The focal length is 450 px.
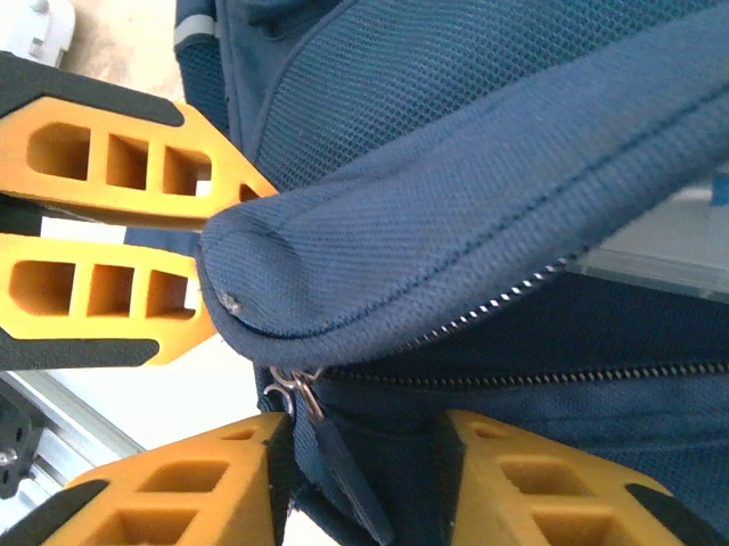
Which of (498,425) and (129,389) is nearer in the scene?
(498,425)

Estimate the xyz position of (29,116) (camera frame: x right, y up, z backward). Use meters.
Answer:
(-0.064, 0.029, -0.085)

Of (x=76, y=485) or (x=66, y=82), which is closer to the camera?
(x=76, y=485)

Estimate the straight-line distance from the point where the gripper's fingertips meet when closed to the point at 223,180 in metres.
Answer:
0.06

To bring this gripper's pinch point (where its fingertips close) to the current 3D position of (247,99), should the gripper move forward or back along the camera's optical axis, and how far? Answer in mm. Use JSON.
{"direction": "forward", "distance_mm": 78}

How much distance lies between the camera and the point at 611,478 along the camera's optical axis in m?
0.06

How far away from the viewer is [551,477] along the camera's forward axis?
7.0 cm

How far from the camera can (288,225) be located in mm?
87

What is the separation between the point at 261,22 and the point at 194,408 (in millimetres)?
220

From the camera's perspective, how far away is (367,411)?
10.0 centimetres

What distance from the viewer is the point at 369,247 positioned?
0.227ft

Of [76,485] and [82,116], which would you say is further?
[82,116]

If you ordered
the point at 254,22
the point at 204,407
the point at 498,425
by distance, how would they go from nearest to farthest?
1. the point at 498,425
2. the point at 254,22
3. the point at 204,407

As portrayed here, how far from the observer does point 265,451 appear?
7.3 centimetres

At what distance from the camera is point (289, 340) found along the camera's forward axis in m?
0.07

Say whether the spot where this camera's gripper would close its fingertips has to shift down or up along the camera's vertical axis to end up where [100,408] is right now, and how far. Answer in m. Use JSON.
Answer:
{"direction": "down", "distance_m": 0.064}

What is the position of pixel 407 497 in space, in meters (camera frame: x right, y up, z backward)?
(0.010, -0.051, -0.099)

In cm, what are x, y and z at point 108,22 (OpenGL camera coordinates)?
(-18.7, 18.4, -32.9)

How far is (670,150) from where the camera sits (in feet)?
0.17

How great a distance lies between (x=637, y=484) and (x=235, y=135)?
0.17 metres

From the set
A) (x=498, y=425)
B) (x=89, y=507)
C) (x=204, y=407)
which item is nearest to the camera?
(x=89, y=507)

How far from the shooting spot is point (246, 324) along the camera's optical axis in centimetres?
8.0

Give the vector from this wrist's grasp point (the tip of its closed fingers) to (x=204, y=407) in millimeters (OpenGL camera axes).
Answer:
(-97, -50, -179)

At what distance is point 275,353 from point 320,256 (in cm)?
1.8
